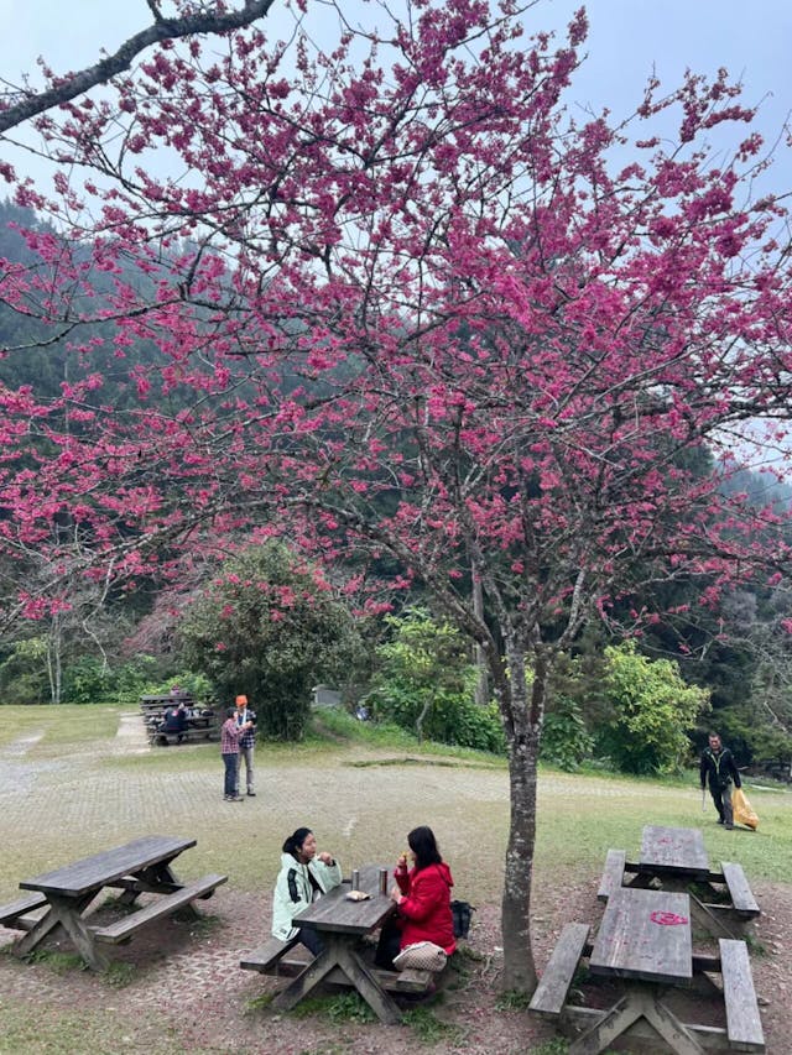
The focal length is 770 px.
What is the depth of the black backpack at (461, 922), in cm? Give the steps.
Edges: (463, 900), (458, 939)
Physical size ≈ 26.7 cm
Size in pixels = √((463 - 458)² + (939 - 900)²) = 39 px
Distance = focal length × physical size / size in pixels = 770 × 26.7 / 39 = 527.2 cm
